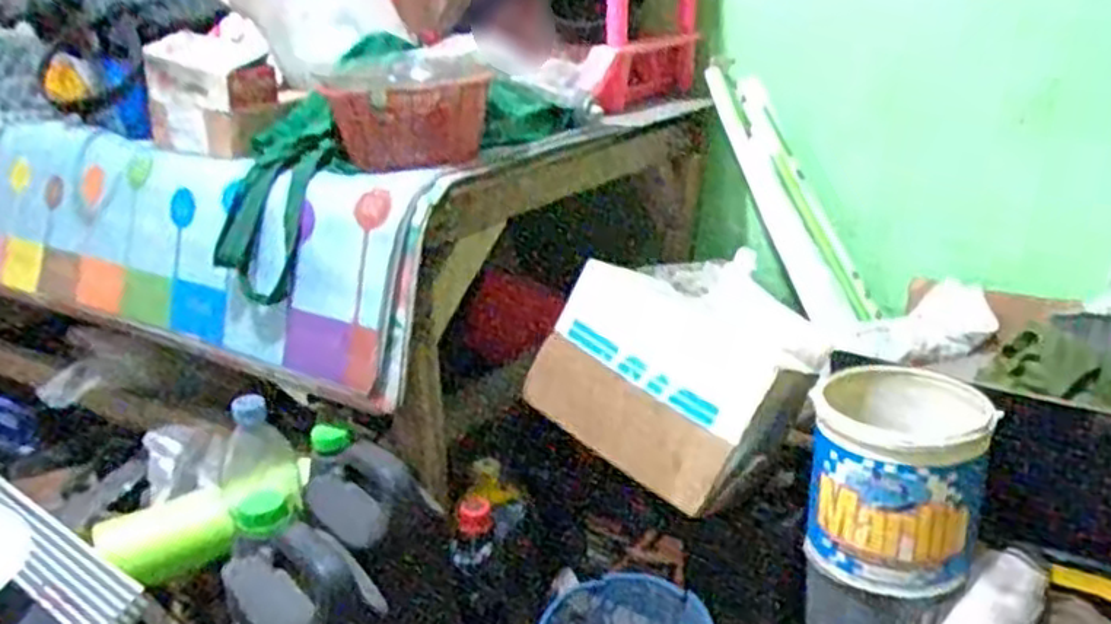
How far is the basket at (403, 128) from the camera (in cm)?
101.2
